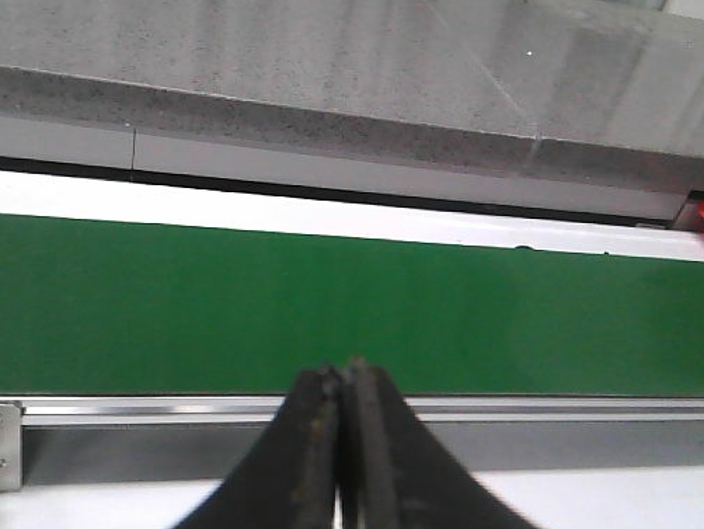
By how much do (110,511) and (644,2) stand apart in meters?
1.375

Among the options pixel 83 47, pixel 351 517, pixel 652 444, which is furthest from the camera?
pixel 83 47

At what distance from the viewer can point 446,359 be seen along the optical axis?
0.419 m

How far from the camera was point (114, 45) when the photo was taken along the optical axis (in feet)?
2.002

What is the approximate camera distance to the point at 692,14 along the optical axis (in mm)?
1378

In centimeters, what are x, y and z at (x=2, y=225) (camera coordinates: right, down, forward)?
(-21.7, -2.4, 42.4)

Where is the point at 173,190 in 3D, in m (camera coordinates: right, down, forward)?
(-0.162, -0.067, 0.620)

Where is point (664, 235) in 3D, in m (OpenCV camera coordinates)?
(0.340, -0.032, 0.762)

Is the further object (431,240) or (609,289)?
(431,240)

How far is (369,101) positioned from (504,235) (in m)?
0.188

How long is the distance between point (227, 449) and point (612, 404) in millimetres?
234

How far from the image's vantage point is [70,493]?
37.1cm

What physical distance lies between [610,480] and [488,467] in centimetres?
8.5

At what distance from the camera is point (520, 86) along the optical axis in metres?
0.777

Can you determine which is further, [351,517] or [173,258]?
[173,258]

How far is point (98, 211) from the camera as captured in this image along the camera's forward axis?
0.571 meters

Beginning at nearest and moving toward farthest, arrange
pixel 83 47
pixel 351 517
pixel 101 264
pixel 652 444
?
1. pixel 351 517
2. pixel 101 264
3. pixel 652 444
4. pixel 83 47

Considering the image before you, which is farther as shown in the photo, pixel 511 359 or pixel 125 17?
pixel 125 17

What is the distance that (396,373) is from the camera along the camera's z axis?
1.311 feet

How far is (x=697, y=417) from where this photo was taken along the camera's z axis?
1.476 ft

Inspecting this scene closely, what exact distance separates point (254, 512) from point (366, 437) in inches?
0.93

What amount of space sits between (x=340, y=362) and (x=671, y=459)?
0.263 meters

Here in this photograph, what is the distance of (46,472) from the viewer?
0.377 meters
